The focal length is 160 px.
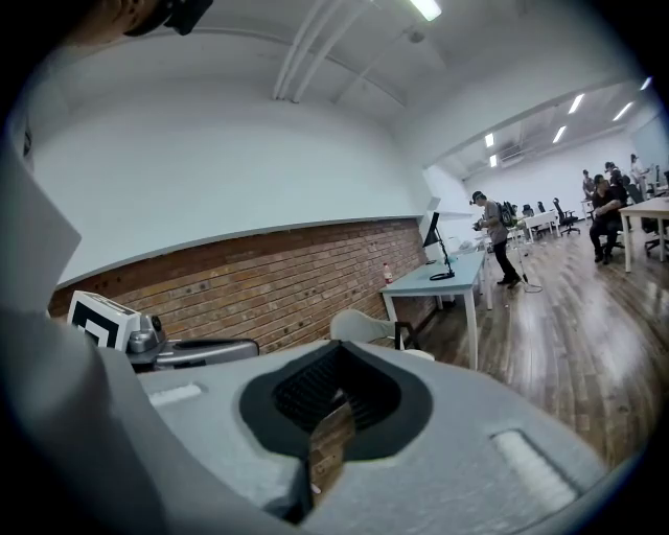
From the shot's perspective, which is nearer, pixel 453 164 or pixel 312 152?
pixel 312 152

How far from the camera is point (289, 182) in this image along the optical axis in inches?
38.34

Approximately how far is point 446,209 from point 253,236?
11.077 ft

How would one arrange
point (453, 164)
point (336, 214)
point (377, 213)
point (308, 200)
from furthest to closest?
1. point (453, 164)
2. point (377, 213)
3. point (336, 214)
4. point (308, 200)

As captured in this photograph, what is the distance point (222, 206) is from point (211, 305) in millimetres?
554

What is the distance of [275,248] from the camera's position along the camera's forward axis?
99.0 cm

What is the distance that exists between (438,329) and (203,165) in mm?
2597

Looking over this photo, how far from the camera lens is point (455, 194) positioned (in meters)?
3.428

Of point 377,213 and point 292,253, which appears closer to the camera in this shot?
point 292,253

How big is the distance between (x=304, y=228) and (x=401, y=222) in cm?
133.5

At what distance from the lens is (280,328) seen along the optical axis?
3.005 ft

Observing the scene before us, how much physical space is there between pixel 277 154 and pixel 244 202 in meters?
0.470

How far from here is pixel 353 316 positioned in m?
1.018

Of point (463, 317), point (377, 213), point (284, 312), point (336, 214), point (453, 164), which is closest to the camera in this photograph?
point (284, 312)

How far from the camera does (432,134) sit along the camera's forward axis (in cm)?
160.9

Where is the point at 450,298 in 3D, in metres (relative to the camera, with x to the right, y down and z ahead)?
(1.637, 0.500, 1.974)

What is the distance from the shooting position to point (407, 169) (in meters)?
2.012

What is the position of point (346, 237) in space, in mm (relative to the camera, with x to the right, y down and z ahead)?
(81, -226, 1338)

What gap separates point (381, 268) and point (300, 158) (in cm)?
119.8

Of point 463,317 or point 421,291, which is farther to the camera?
point 463,317

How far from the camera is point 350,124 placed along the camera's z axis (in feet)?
4.967

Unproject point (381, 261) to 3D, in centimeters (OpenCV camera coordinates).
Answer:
(43.8, -2.1, 153.4)

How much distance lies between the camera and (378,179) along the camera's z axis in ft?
5.133
